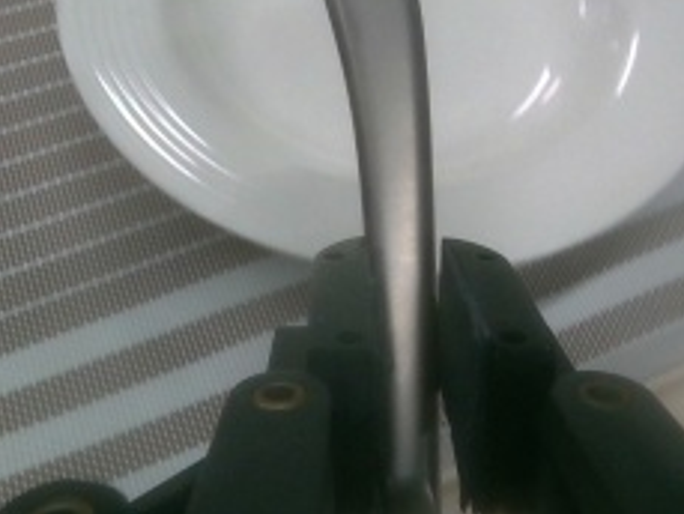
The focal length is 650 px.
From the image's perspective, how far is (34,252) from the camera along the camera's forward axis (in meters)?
0.192

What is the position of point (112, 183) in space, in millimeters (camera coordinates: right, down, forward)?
(-72, -23, 202)

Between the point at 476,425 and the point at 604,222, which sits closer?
the point at 476,425

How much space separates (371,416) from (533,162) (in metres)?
0.130

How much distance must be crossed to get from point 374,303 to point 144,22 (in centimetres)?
14.8

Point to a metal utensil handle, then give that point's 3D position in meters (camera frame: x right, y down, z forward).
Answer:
[386, 150], at (0.007, -0.016, 0.097)

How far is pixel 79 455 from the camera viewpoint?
6.68 inches

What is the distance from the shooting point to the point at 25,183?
20.1 centimetres

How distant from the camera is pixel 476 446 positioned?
78 mm

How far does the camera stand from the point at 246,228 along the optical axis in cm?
16.3

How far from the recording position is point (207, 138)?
0.593 ft

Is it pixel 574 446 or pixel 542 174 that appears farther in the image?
pixel 542 174

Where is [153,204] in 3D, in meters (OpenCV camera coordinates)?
(-0.058, -0.016, 0.200)

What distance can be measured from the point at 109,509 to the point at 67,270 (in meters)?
0.145

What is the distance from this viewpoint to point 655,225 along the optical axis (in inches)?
8.09

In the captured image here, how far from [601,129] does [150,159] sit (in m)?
0.129

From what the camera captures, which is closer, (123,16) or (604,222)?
(604,222)

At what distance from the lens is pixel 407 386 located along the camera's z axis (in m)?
0.088
